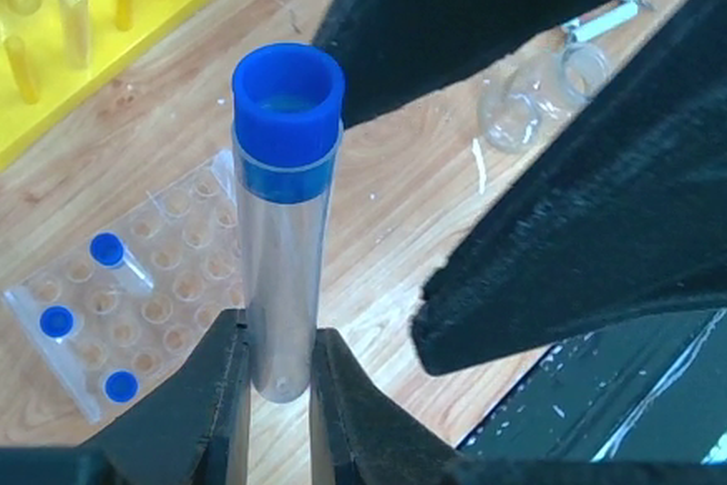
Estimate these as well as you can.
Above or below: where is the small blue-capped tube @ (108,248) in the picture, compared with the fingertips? above
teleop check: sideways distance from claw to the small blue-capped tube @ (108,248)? left 75 millimeters
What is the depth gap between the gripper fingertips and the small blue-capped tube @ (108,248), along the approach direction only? 109 millimeters
